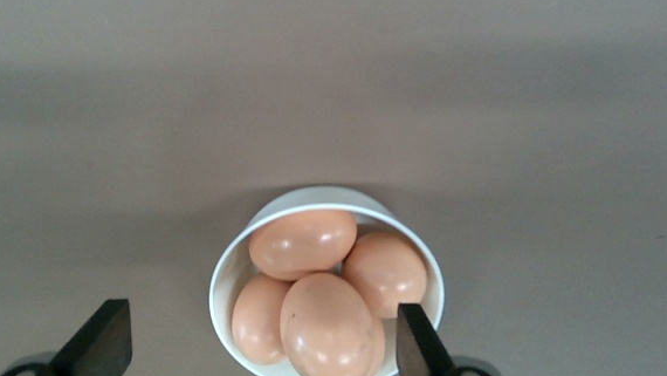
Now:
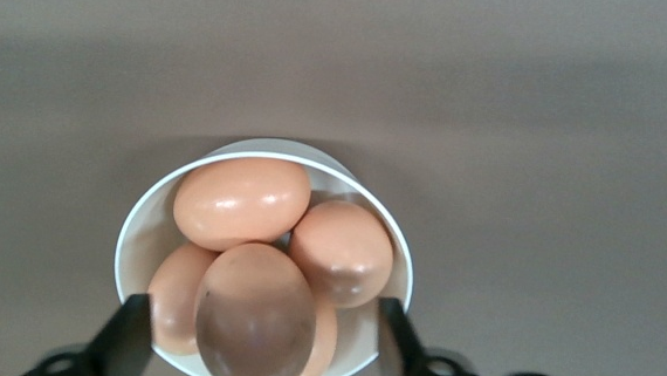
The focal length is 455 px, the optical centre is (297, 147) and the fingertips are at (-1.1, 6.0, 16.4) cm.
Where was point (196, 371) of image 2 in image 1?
out of view
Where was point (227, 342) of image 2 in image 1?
[312, 351]
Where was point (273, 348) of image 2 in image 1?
[347, 353]
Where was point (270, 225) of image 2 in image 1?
[328, 257]
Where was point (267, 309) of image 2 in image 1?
[340, 324]
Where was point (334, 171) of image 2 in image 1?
[373, 212]
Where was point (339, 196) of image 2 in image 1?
[379, 228]
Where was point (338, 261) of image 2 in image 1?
[385, 283]
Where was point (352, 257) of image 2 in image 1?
[395, 278]
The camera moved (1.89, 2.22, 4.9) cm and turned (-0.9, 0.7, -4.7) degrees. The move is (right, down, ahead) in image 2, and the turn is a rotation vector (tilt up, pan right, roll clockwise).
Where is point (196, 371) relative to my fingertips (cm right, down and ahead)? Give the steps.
Same point in image 1: out of view, so can't triangulate
Estimated depth ≈ 19.8 cm
Right of the camera ≈ -4.5 cm
Down from the camera ≈ 9.9 cm
From the fingertips = (right, down, depth) − fingertips = (-4.5, 9.9, 19.8) − (-1.1, 6.0, 16.4) = (-3.4, 3.9, 3.4) cm
Between the fingers? no
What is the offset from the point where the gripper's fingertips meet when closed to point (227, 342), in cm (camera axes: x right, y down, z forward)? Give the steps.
Same point in image 1: (312, 351)
Lens distortion: small
With the camera's turn undone = (312, 351) rotated by (0.9, -0.7, 4.7) degrees = (290, 343)
Disparity in x = 290 − 227 = 63 px
Pixels from centre = 290 − 297 = -7 px
Depth = (focal length × move right − pixels from centre × move ahead) / disparity = (455 × 1.89 − (-7) × 4.9) / 63 = (859.95 − (-34.3)) / 63 = 894.25 / 63 = 14.2 cm
Right of the camera = (x − centre x) × depth / focal length = (227 − 297) × 14.2 / 455 = -2.2 cm
Down from the camera = (y − centre y) × depth / focal length = (342 − 147) × 14.2 / 455 = 6.1 cm
From the fingertips = (right, down, depth) − fingertips = (-2.2, 6.1, 14.2) − (-1.1, 6.0, 16.4) = (-1.1, 0.1, -2.2) cm
Between the fingers? yes
